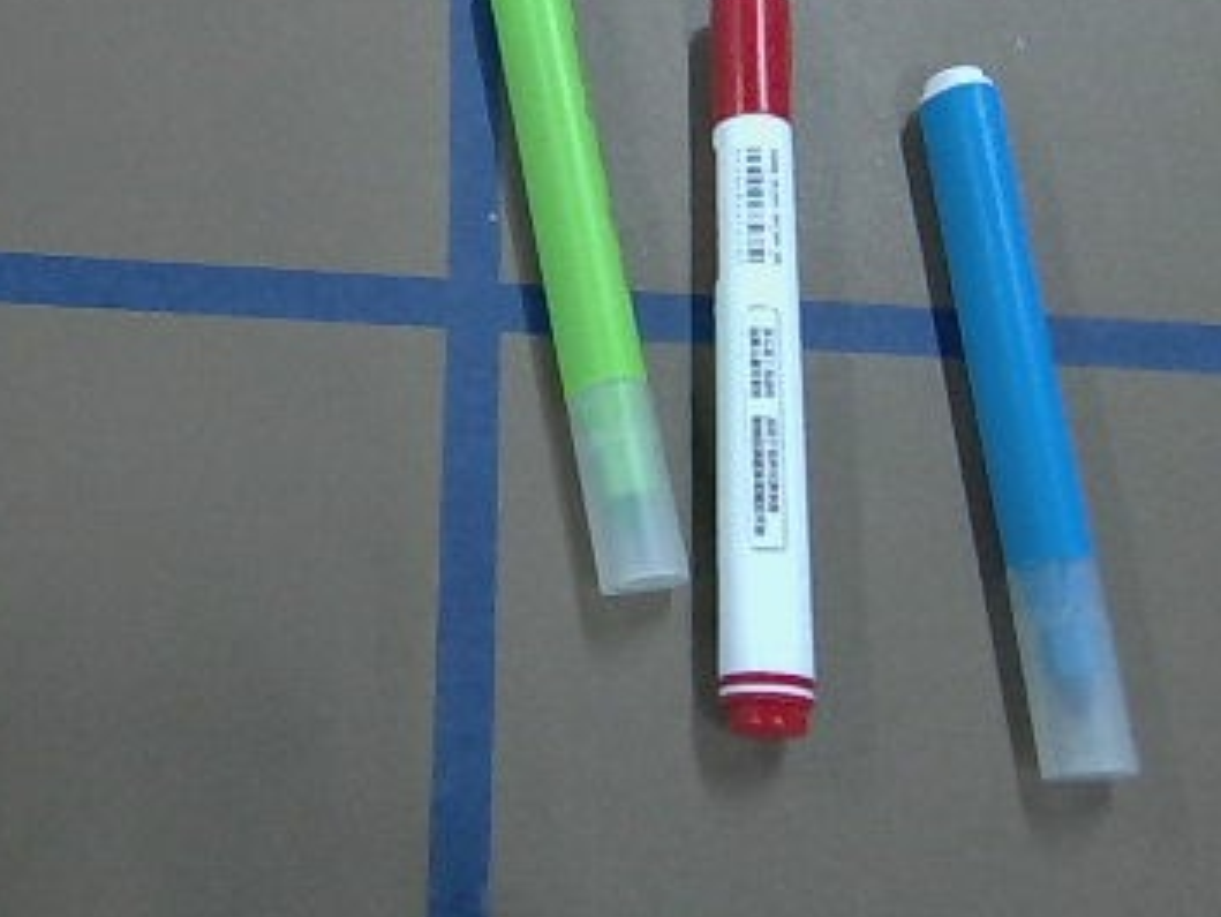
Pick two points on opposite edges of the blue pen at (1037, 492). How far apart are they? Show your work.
Real size ≈ 13.1 cm
Edges: (960, 66), (1090, 777)
Size in the image = √((1090 − 960)² + (777 − 66)²) = 723 px
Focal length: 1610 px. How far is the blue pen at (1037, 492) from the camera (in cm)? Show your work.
Distance from the camera = focal length × real size ÷ size in the image = 1610 × 13.1 ÷ 723 = 29.2 cm
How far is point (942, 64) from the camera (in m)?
0.326
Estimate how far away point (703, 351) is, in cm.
29.7
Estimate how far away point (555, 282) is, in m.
0.292
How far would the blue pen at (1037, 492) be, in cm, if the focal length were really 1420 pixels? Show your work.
Distance from the camera = focal length × real size ÷ size in the image = 1420 × 13.1 ÷ 723 = 25.7 cm
